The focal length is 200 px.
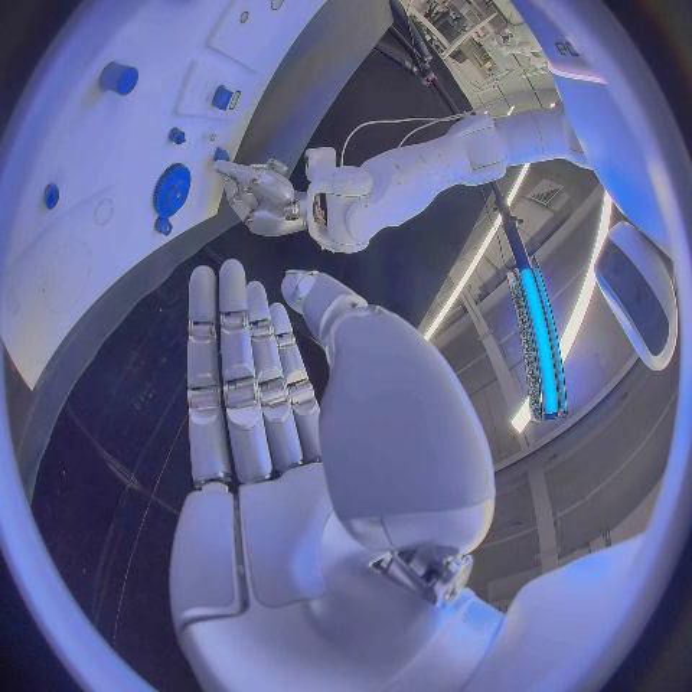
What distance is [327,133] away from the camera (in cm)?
53.6

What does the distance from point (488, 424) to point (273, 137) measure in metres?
2.490

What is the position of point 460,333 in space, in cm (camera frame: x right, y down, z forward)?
(167.2, -12.8, 236.9)

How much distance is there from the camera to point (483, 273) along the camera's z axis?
2.399 metres

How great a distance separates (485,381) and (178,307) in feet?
9.119

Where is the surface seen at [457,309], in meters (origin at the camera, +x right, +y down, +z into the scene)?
(1.737, -0.423, 2.518)

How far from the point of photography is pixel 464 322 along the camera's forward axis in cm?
237.5

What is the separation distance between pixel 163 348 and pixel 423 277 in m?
1.349

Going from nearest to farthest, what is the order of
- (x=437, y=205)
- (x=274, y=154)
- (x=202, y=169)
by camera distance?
1. (x=202, y=169)
2. (x=274, y=154)
3. (x=437, y=205)

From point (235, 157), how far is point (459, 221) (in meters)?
1.211

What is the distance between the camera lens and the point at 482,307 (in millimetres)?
2193

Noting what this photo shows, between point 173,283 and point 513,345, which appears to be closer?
point 173,283

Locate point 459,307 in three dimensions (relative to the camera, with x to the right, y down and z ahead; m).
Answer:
(1.747, -0.437, 2.494)

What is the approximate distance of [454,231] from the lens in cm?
99.3

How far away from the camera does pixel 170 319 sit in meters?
0.651

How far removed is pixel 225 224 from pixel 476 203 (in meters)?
1.376

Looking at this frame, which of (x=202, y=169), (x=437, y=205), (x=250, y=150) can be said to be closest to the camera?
(x=202, y=169)

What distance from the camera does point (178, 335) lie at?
2.173ft

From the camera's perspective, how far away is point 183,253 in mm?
297

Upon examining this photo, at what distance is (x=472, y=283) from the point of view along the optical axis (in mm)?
2480

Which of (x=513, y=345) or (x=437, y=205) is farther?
(x=513, y=345)

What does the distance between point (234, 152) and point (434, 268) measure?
1136 mm

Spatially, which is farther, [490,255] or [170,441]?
[490,255]
